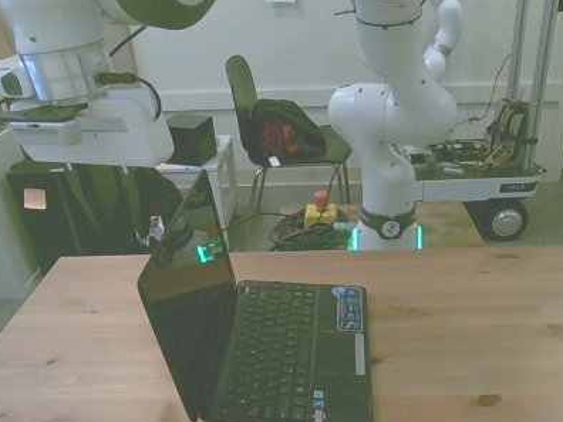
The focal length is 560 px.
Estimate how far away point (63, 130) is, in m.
0.626
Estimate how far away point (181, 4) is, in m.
0.533
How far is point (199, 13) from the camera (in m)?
0.558
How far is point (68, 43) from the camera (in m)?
0.550
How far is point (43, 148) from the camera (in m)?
0.655
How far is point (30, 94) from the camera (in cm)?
58.7
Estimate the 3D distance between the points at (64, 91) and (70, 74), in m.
0.018
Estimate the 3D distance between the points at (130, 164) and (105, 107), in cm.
6.5
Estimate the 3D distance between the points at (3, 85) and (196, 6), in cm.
23.7
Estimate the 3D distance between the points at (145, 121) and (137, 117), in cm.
0.9
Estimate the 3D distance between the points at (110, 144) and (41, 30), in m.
0.122
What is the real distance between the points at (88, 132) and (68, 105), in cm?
3.4
